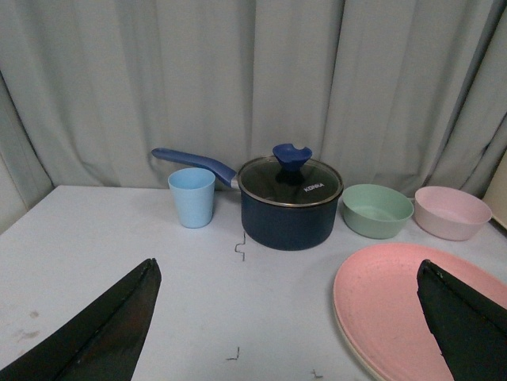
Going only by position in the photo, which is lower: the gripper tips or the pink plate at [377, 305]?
The pink plate at [377, 305]
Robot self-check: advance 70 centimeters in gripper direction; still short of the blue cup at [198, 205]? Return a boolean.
False
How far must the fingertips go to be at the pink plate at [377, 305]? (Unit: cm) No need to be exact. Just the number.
35
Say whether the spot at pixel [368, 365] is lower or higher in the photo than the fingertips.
Lower
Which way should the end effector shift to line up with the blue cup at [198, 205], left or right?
left
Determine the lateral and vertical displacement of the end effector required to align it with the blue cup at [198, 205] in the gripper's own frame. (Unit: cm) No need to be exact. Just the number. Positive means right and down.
-10, 20
